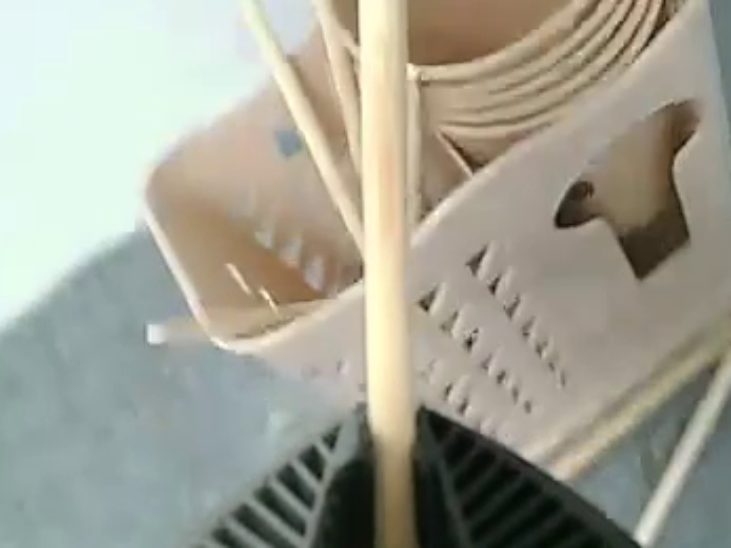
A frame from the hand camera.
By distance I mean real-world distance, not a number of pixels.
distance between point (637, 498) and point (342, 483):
9.5 inches.
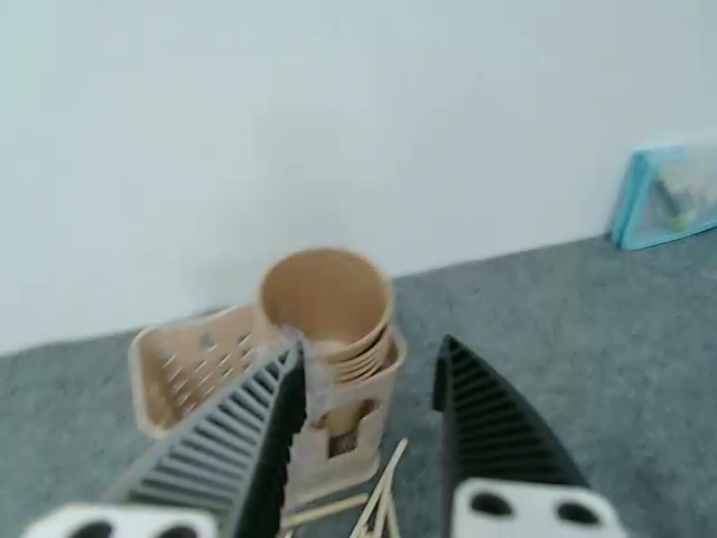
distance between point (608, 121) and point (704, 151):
5.7 inches.
